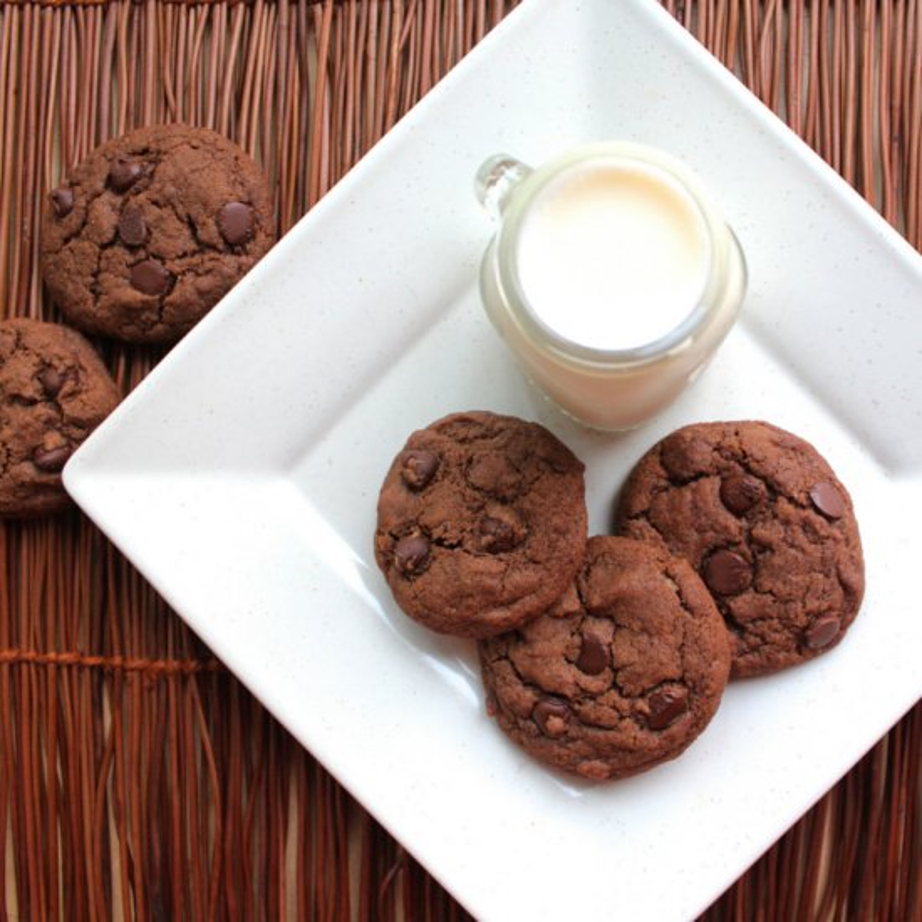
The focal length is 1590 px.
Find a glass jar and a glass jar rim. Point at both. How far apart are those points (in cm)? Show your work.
Glass jar: pixel (607, 277), depth ≈ 40.2 cm
Glass jar rim: pixel (627, 160), depth ≈ 40.7 cm
Difference across the image ≈ 3.1 cm
Depth difference = 40.7 − 40.2 = 0.5 cm
Total distance = √(difference across the image² + depth difference²) = √(3.1² + 0.5²) = 3.1 cm
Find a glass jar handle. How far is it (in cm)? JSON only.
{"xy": [498, 181], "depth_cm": 43.4}
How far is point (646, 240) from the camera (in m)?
0.40
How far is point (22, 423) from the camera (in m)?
0.46
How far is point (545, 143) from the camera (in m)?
0.46
